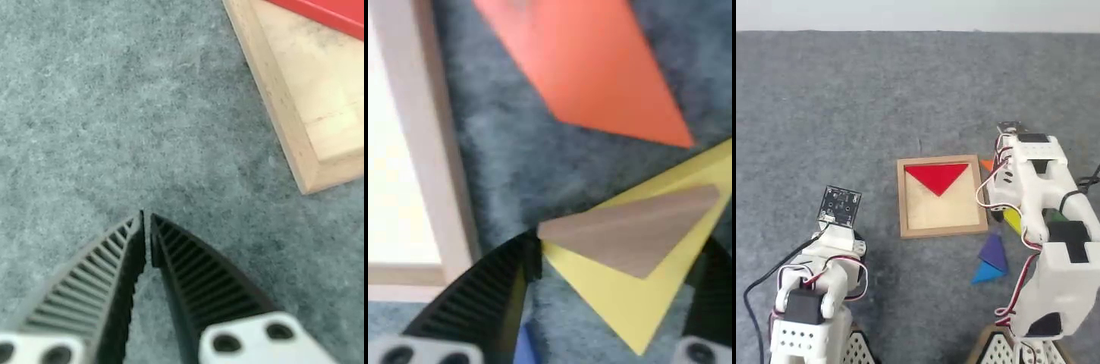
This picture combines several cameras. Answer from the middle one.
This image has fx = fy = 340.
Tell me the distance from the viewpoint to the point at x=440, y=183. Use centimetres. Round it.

It's roughly 10 centimetres from the lens.

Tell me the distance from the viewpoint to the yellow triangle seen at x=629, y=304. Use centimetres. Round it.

It's roughly 12 centimetres from the lens.

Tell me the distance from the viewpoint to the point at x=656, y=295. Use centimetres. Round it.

It's roughly 11 centimetres from the lens.

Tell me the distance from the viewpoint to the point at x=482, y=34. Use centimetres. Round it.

It's roughly 8 centimetres from the lens.

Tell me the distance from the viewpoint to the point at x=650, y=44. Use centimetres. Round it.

It's roughly 8 centimetres from the lens.

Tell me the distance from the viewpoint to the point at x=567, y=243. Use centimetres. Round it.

It's roughly 11 centimetres from the lens.

